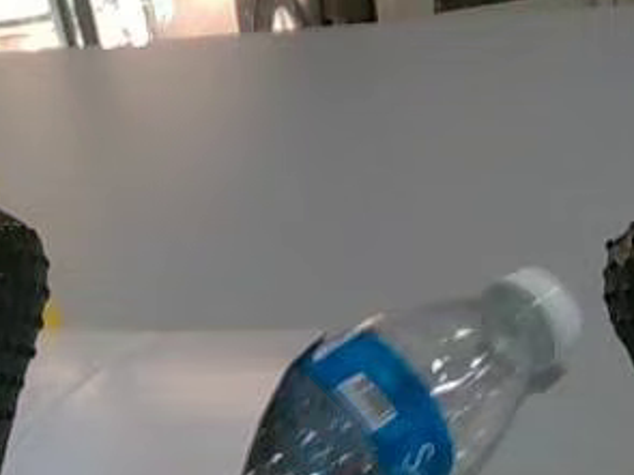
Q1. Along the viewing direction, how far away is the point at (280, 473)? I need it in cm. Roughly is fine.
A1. 21

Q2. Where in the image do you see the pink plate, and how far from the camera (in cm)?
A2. not found

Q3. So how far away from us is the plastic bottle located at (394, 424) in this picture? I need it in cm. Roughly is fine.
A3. 22

